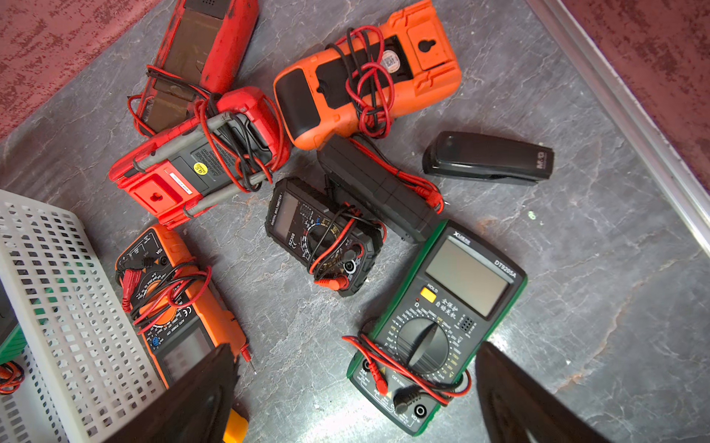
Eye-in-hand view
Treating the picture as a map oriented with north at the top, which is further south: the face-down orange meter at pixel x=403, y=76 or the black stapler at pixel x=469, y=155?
The black stapler.

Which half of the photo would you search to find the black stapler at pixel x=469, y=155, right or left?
Right.

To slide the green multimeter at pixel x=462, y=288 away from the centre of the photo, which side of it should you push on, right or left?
Left.

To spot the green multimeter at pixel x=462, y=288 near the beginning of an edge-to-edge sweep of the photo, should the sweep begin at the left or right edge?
Right.

